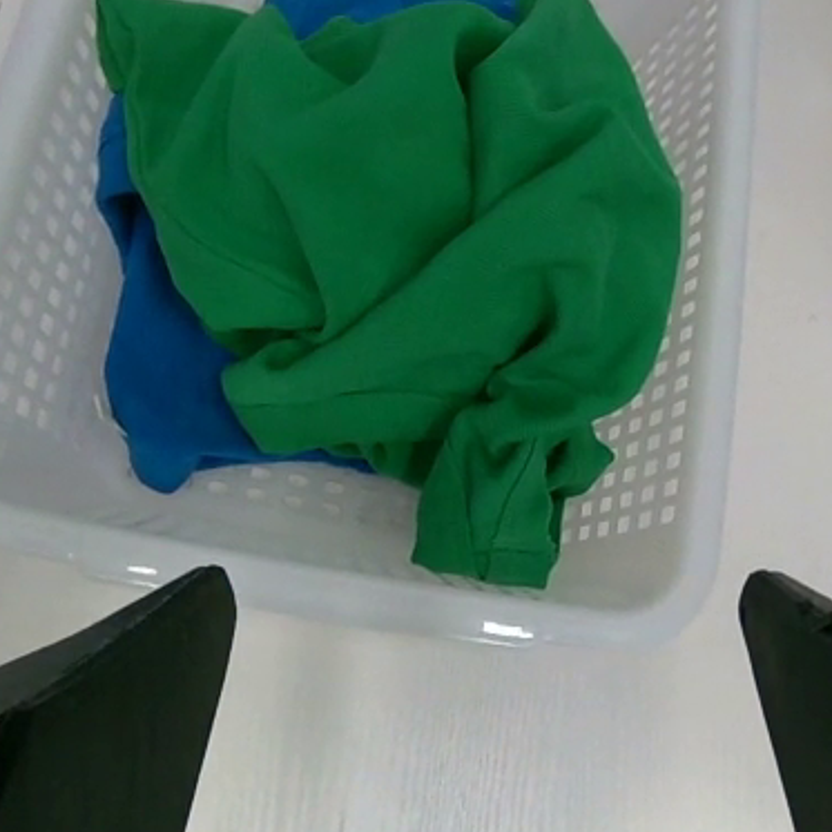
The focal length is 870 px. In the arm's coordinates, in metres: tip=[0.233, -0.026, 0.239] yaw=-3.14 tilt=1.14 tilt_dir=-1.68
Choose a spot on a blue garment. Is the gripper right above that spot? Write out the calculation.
Blue garment: at (172, 411)
Spot straight below the gripper: (363, 656)
Gap right in the picture ≈ -0.081 m
Gap up in the picture ≈ 0.088 m
Picture right, in the arm's axes = (cos(yaw), sin(yaw)) = (cos(-3.14), sin(-3.14)) = (-1.000, -0.002)
Picture up, in the arm's axes = (-sin(yaw), cos(yaw)) = (0.002, -1.000)
Move = gap right × picture right + gap up × picture up = -0.081 × (-1.000, -0.002) + 0.088 × (0.002, -1.000) = (0.081, -0.088) m
Target = tip + move = (0.233, -0.026) + (0.081, -0.088) = (0.314, -0.114) m
Length of the move = √(0.081² + (-0.088)²) = 0.120 m
Lined up (within 0.02 m)? 0.120 ≥ 0.02, so no
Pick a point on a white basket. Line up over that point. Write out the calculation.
White basket: at (3, 436)
Spot straight below the gripper: (363, 656)
Gap right in the picture ≈ -0.129 m
Gap up in the picture ≈ 0.064 m
Picture right, in the arm's axes = (cos(yaw), sin(yaw)) = (cos(-3.14), sin(-3.14)) = (-1.000, -0.002)
Picture up, in the arm's axes = (-sin(yaw), cos(yaw)) = (0.002, -1.000)
Move = gap right × picture right + gap up × picture up = -0.129 × (-1.000, -0.002) + 0.064 × (0.002, -1.000) = (0.129, -0.064) m
Target = tip + move = (0.233, -0.026) + (0.129, -0.064) = (0.362, -0.090) m
Length of the move = √(0.129² + (-0.064)²) = 0.144 m
Lined up before the move (within 0.02 m)? 0.144 ≥ 0.02, so no
